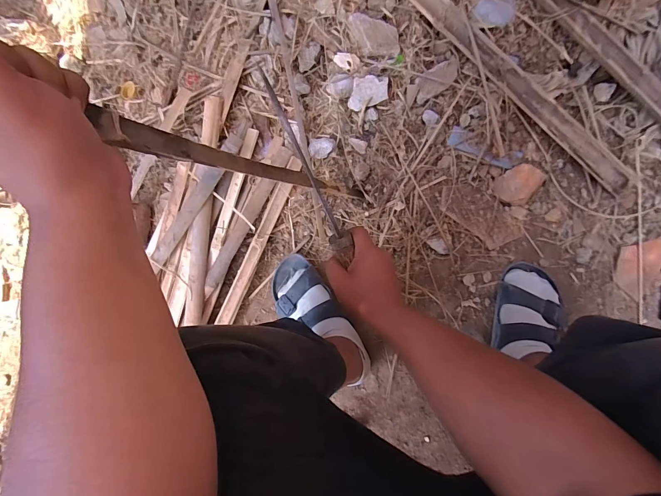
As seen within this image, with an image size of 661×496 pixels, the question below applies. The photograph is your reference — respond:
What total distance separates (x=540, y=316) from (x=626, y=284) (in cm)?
17.0

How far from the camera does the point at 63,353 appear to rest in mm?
185

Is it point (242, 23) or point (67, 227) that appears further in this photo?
point (242, 23)

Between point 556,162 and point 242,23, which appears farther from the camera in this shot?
point 242,23

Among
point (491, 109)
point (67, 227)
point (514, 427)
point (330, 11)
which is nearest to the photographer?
point (67, 227)

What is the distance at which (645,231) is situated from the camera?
580mm

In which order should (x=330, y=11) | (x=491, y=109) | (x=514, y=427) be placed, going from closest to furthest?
(x=514, y=427)
(x=491, y=109)
(x=330, y=11)

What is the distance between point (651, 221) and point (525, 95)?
307mm

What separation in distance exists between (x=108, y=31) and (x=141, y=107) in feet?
0.660

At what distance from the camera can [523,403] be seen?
10.30 inches

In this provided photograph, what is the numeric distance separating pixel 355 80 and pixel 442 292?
433 mm

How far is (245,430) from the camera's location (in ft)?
0.928

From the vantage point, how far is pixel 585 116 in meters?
0.621

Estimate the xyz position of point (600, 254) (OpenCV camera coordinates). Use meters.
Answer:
(0.478, 0.011, 0.595)

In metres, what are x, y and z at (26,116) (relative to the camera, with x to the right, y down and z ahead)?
(-0.151, -0.065, 0.167)

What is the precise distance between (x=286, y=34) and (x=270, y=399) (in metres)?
0.664

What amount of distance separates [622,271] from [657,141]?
0.790 ft

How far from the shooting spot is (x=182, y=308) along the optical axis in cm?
69.1

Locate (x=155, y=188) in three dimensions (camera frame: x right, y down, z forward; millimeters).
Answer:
(-394, -134, 754)

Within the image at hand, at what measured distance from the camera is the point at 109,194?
0.209m

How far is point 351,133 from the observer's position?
0.675 metres

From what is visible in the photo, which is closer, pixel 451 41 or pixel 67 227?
pixel 67 227

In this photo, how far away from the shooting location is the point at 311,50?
679 mm
